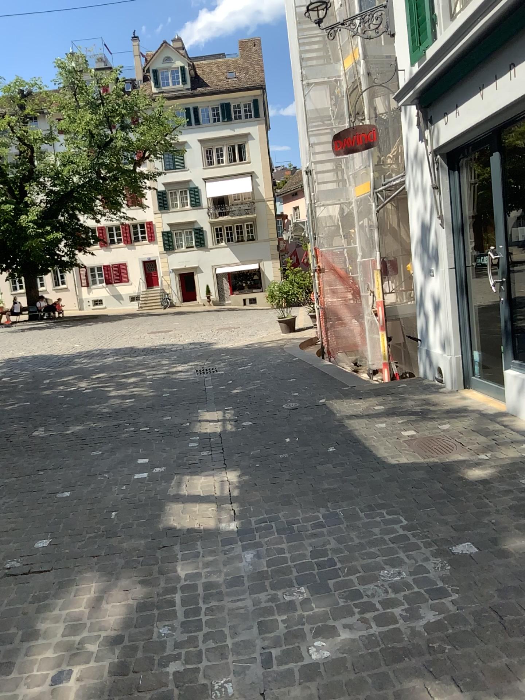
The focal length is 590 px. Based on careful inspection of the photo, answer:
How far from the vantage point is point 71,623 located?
2566 millimetres

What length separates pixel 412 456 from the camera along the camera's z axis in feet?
13.9

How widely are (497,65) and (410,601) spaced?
13.1 ft

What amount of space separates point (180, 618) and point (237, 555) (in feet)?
1.94

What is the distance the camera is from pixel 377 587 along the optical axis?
2.59 m

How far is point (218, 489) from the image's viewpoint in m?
4.11

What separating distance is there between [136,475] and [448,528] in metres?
2.45

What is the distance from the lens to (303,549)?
3.04 meters

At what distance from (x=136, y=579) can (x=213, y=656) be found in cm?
78

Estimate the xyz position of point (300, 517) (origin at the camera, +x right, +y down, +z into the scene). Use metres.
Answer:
(0.22, 1.00, 3.47)

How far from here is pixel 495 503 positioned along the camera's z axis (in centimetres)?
328

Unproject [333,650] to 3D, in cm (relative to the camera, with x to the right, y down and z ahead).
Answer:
(26, 114, 221)

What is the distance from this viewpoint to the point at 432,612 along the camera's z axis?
7.73 ft

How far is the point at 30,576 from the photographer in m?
3.04

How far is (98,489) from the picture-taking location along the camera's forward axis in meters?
4.32

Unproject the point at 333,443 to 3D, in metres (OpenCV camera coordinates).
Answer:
(0.58, 0.79, 4.87)
